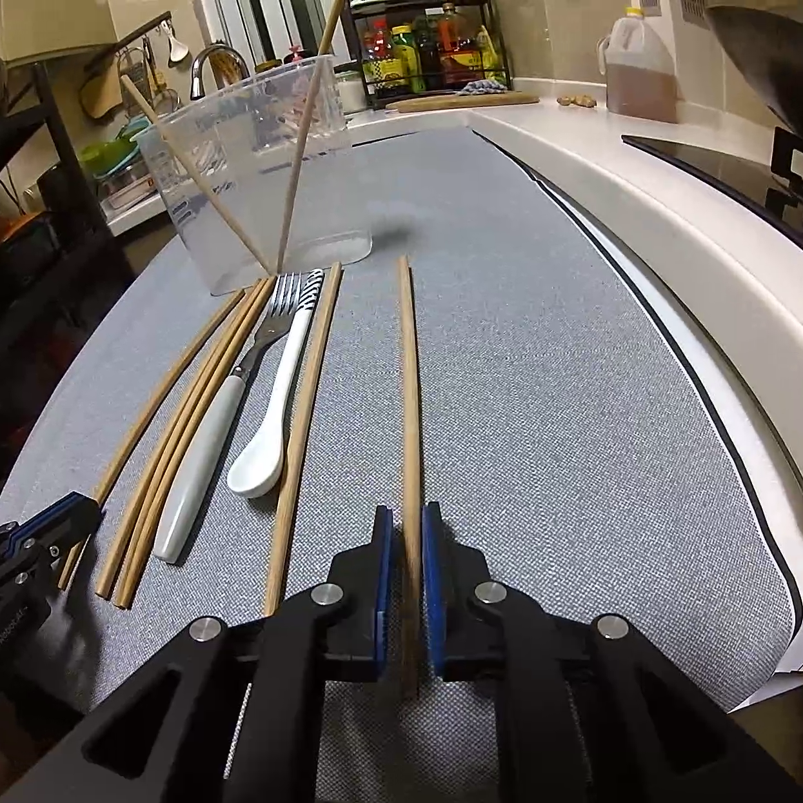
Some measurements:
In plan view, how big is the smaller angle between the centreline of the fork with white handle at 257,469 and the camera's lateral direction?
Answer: 89°
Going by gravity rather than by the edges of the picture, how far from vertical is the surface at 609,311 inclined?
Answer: 90°
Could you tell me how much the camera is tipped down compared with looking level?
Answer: 46°
